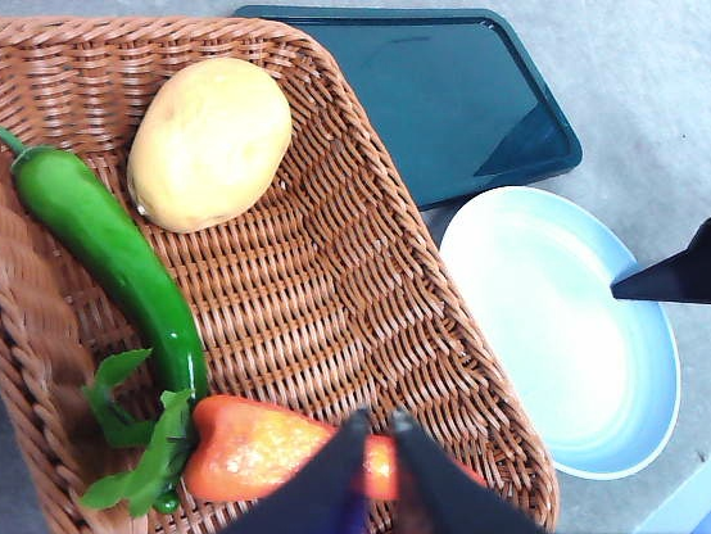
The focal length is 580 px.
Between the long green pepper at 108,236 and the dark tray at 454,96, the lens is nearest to the long green pepper.
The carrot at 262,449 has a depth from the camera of 21.7 centimeters.
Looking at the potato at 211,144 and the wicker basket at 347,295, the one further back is the wicker basket.
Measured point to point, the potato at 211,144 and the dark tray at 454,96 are 25.7 centimeters apart.
